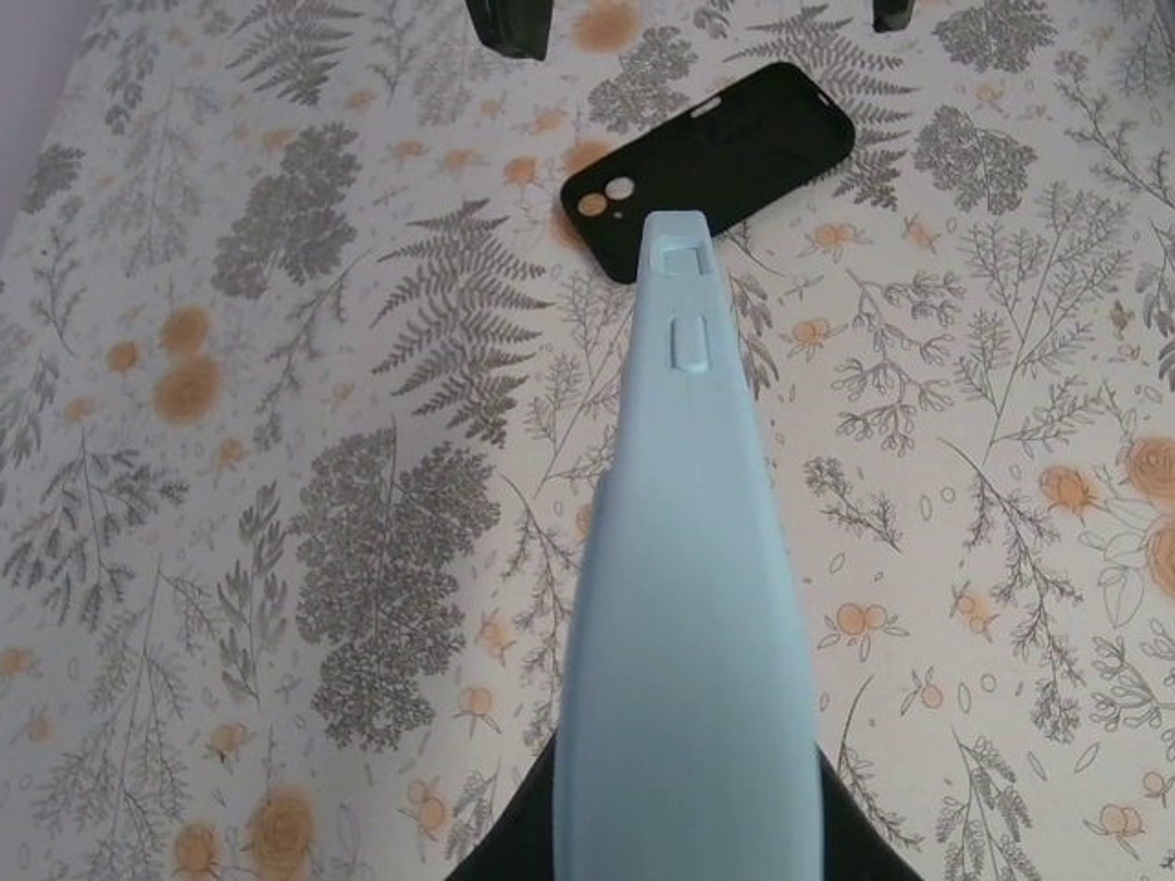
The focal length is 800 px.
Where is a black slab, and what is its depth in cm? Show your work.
Position in the image: (711, 164)
Endpoints: (582, 239), (832, 98)
Apparent span = √((832 - 582)² + (239 - 98)²) = 287 px
Actual span ≈ 15.5 cm
Depth = focal length · actual span / apparent span = 800 · 15.5 / 287 = 43.2 cm
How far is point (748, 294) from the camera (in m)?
0.398
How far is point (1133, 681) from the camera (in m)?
0.303
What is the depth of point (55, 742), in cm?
36.5
